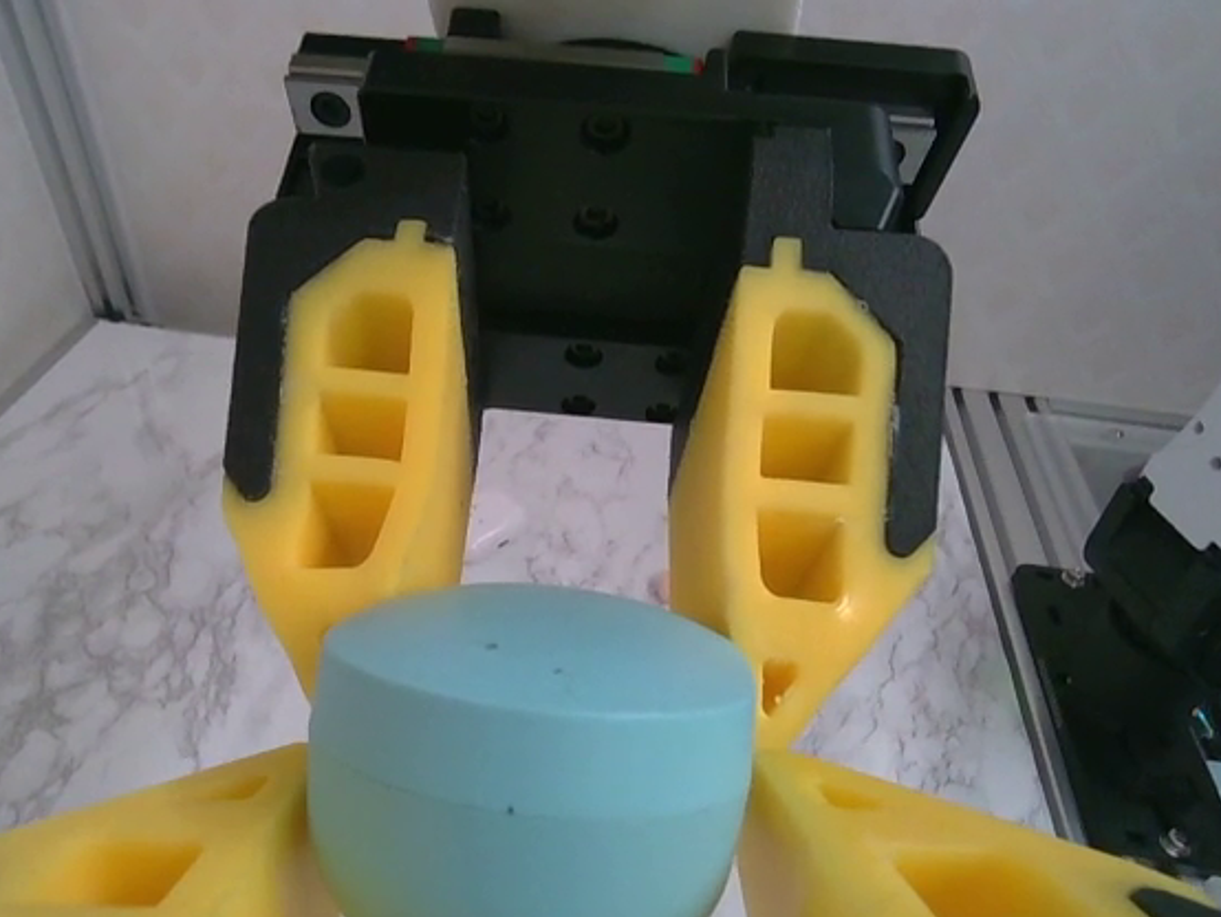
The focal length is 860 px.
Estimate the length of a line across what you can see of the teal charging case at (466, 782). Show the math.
True span ≈ 3.6 cm
Edges: (309, 769), (744, 807)
Apparent span = √((744 - 309)² + (807 - 769)²) = 437 px
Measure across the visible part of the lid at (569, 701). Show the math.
True span ≈ 3.5 cm
Edges: (319, 681), (751, 717)
Apparent span = √((751 - 319)² + (717 - 681)²) = 433 px
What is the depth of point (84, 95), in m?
0.663
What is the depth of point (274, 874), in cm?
6.8
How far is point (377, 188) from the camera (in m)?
0.106
